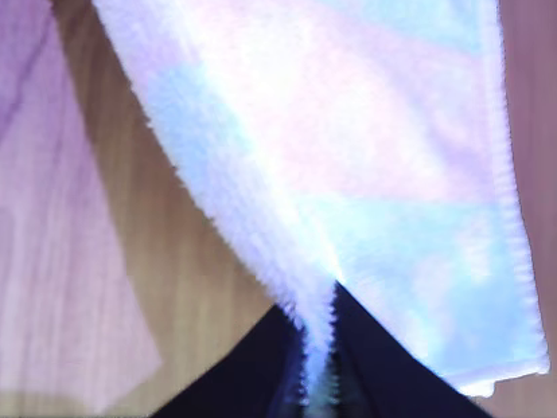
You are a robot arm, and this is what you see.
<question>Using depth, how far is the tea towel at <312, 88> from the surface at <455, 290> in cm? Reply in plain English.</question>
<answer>The Euclidean distance from the tea towel at <312, 88> to the surface at <455, 290> measures 11 cm.</answer>
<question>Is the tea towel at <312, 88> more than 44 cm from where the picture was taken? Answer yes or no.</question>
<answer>No</answer>
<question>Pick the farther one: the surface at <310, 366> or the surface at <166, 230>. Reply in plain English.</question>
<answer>In this photo, of the surface at <310, 366> and the surface at <166, 230>, the more distant one is the surface at <166, 230>.</answer>
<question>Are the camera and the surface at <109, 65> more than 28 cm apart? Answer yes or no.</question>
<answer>No</answer>
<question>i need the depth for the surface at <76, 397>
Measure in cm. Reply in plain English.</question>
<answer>From where the picture was taken, the surface at <76, 397> is about 18 cm away.</answer>
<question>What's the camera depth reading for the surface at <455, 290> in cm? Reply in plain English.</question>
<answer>The camera depth at the surface at <455, 290> is 26 cm.</answer>
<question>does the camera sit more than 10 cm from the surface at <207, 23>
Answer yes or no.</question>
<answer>Yes</answer>
